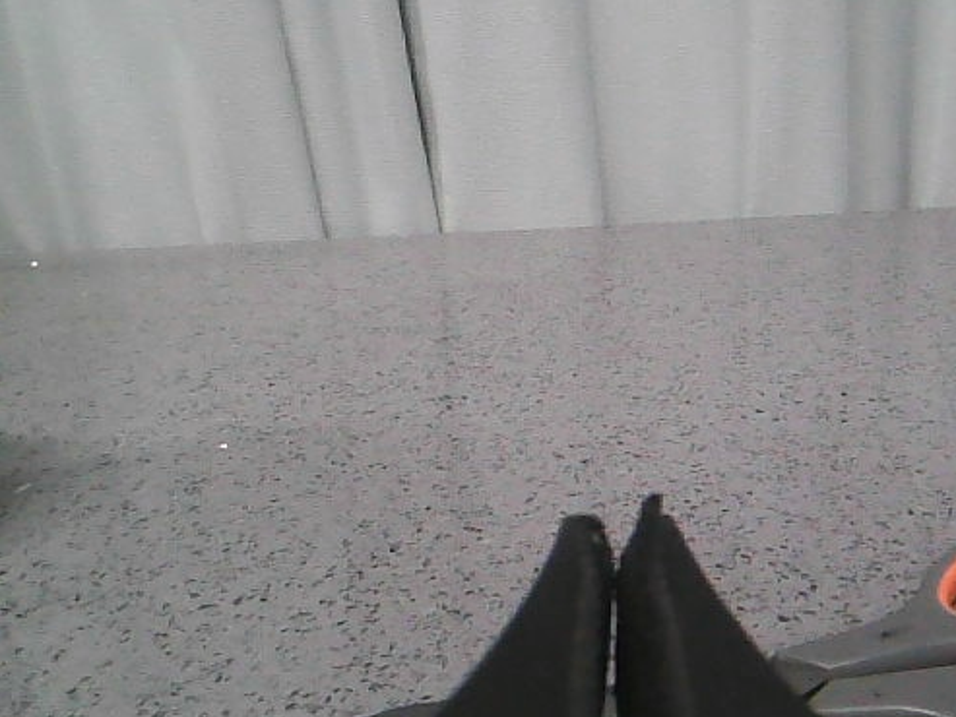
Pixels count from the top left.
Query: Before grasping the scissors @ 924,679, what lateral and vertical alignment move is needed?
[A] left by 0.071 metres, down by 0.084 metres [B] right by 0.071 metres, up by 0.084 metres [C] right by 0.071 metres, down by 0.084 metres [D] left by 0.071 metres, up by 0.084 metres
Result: C
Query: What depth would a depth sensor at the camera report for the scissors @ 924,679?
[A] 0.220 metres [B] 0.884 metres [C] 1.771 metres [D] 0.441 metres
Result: A
